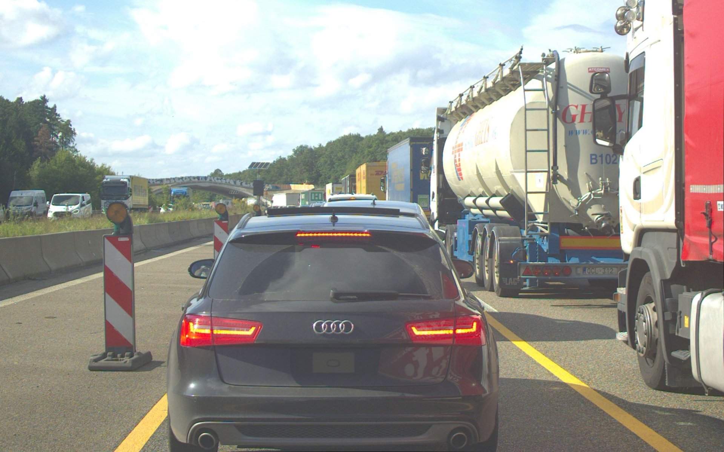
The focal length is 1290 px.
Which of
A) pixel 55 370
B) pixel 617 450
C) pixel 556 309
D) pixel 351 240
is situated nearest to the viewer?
pixel 351 240

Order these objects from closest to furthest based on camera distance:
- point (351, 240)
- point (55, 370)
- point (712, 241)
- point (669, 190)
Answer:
point (351, 240)
point (712, 241)
point (669, 190)
point (55, 370)

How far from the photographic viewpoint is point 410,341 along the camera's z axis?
6.52 meters

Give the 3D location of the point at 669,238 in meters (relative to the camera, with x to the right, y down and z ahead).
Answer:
(2.42, 0.14, 10.11)

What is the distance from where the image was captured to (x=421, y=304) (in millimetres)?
6573

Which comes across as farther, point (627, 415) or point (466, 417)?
point (627, 415)

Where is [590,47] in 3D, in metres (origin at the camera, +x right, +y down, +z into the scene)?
(3.47, -2.61, 19.45)

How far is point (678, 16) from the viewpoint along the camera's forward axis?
9860 millimetres

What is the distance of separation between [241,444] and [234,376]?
34cm

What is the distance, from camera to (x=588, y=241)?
19.1 m

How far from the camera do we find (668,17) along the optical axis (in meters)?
10.3

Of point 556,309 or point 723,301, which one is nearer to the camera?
point 723,301

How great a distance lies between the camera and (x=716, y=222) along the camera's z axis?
8.56 m

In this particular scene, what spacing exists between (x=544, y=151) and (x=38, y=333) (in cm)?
775

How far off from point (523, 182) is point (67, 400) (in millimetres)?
12182

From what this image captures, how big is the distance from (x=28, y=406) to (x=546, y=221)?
487 inches

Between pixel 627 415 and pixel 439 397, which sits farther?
pixel 627 415

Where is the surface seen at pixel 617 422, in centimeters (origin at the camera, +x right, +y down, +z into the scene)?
(179, 138, 896)

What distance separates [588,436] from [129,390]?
3.98 m

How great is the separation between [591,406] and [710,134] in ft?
7.62

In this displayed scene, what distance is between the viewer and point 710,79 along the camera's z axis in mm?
8644

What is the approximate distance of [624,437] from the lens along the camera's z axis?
8.50m

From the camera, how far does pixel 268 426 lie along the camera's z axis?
251 inches
